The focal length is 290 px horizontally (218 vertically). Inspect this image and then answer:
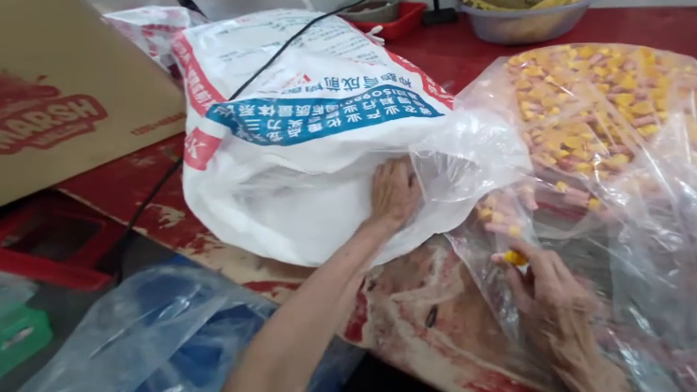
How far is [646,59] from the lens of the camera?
354mm

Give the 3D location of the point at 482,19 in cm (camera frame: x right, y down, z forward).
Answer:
(34.1, -59.6, 61.0)

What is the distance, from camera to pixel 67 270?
1.56m

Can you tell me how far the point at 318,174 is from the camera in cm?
52.4

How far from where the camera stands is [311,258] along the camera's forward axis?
43.3cm

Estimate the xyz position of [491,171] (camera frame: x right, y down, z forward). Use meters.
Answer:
(0.195, -0.042, 0.374)

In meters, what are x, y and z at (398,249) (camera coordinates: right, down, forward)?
(0.070, 0.094, 0.420)

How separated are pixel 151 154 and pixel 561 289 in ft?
2.87

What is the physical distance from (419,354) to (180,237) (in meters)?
0.45

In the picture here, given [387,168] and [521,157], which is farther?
[387,168]

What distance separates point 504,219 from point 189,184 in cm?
45.0

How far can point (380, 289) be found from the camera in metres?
0.42

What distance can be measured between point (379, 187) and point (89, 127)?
701 mm

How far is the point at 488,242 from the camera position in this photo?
0.40m

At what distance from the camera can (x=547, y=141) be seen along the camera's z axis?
1.381 feet

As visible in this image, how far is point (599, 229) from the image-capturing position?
0.35m

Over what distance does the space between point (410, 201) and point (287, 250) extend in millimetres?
190

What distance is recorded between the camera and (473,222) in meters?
0.41

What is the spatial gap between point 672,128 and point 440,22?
2.895 ft
